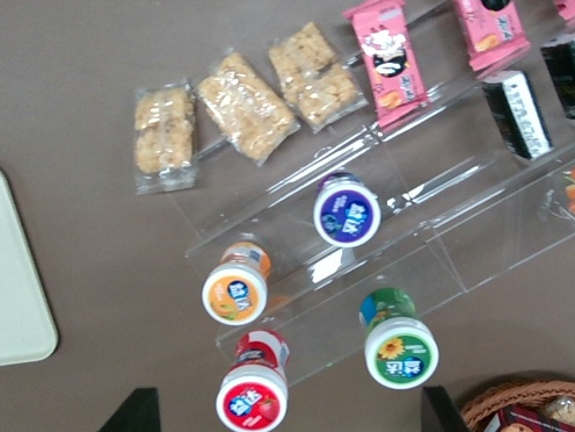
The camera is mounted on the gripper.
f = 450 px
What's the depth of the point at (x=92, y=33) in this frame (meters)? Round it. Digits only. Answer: 0.51
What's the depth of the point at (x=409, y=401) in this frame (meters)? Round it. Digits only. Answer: 0.60
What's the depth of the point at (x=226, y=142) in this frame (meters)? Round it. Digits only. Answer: 0.53
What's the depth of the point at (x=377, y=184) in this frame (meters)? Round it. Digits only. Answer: 0.53
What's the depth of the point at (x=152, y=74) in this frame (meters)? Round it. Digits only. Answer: 0.52
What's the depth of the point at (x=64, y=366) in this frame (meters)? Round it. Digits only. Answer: 0.61
